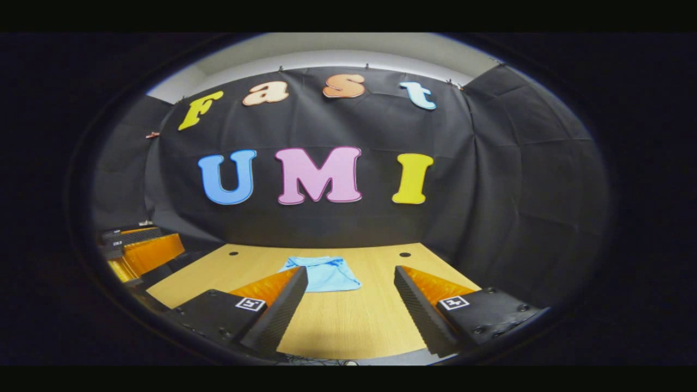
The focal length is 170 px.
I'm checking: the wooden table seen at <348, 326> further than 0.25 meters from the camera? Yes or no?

Yes.

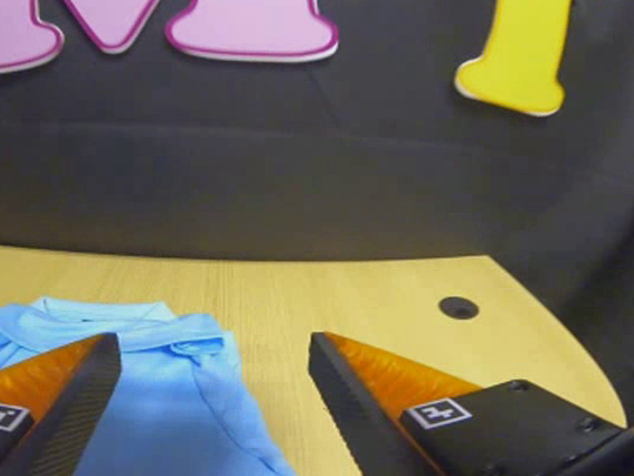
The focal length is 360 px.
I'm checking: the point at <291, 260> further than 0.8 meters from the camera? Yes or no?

No.

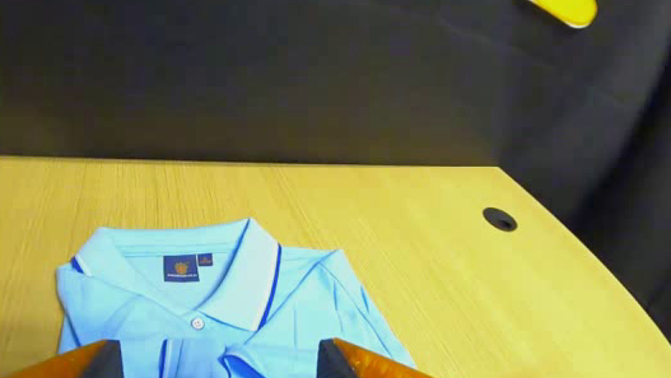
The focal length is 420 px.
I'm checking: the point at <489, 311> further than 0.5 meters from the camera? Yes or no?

No.

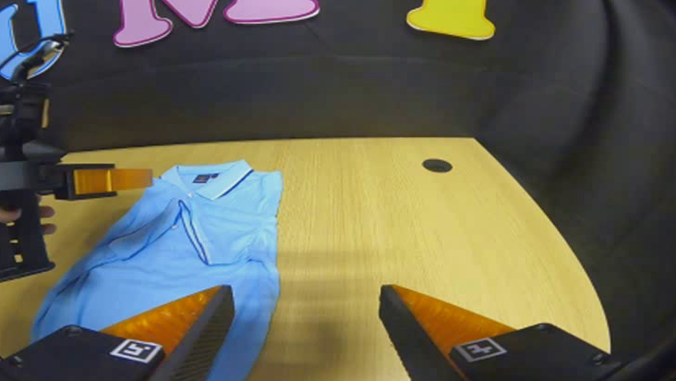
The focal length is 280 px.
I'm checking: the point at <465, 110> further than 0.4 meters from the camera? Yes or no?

Yes.

